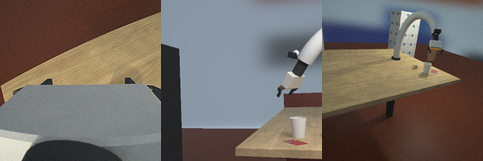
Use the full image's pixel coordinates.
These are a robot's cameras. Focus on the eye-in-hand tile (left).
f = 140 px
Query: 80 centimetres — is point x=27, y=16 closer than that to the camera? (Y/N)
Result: N
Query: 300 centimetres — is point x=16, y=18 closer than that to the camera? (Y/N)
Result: Y
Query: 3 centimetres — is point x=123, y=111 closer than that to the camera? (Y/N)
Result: N
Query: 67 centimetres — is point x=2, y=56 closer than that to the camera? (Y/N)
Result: N
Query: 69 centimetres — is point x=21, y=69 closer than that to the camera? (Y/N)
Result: N
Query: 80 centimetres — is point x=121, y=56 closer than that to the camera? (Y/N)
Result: Y
